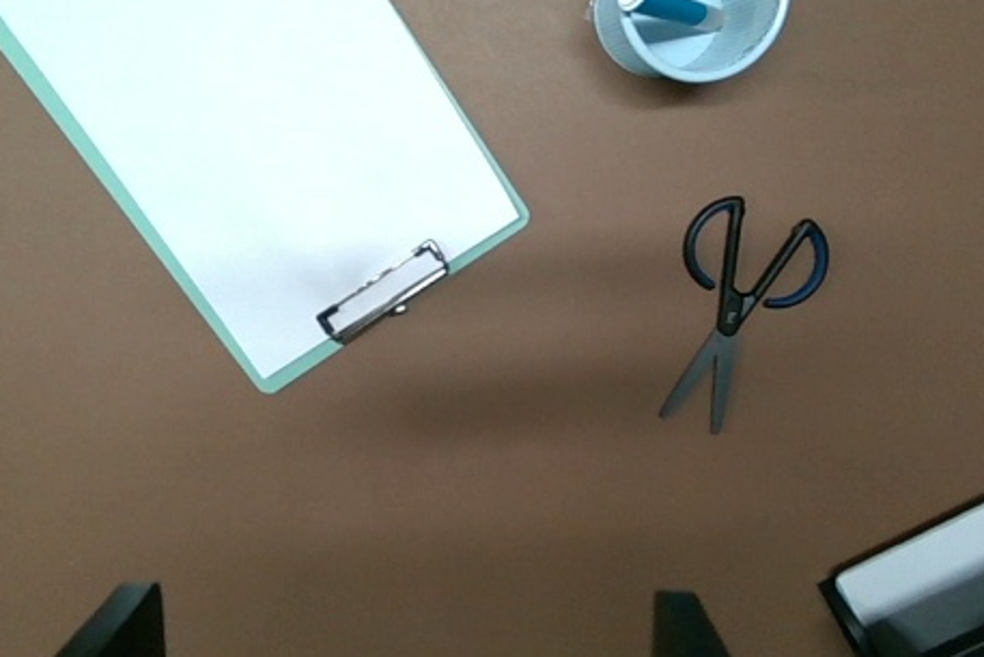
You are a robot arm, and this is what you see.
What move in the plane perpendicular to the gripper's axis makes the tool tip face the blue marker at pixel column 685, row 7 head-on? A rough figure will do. 14cm to the right; 19cm up
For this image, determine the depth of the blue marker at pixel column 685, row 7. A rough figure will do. 47cm
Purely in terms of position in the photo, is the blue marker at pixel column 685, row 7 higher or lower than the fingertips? higher
